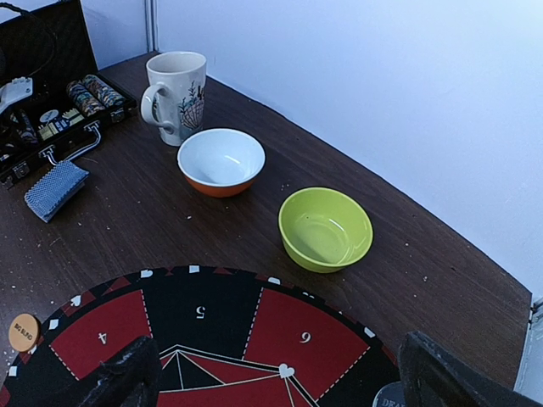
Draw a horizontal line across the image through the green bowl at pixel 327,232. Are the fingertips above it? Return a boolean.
False.
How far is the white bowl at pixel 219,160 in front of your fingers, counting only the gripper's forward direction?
34.3 centimeters.
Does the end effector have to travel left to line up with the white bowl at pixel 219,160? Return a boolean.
True
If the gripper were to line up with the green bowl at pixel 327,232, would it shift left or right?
Right.
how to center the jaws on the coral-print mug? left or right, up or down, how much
15.2 centimeters to the left, 6.7 centimeters up.
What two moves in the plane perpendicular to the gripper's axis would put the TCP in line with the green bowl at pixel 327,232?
6.5 centimeters to the right, 9.7 centimeters down.
